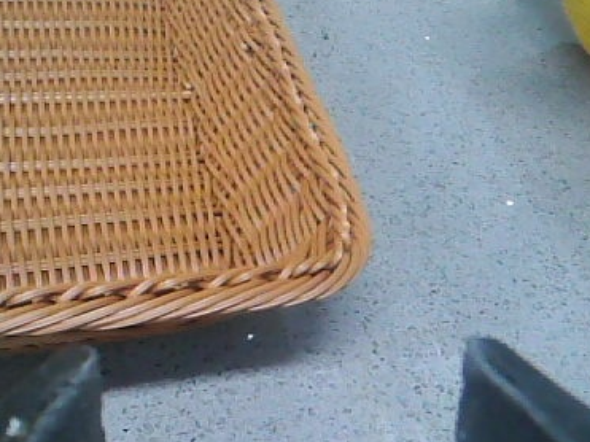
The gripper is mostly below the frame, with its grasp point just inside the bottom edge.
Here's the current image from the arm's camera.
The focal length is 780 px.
Which side of the fingers is the brown basket at (53, 131) on, and how far over? Measure in centimetres. Format: JSON Positive means right. -> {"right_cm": -10.0}
Estimate how much forward motion is left before the fingertips draw level with the brown basket at (53, 131). Measure in centimetres. Format: JSON -> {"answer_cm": 25.5}
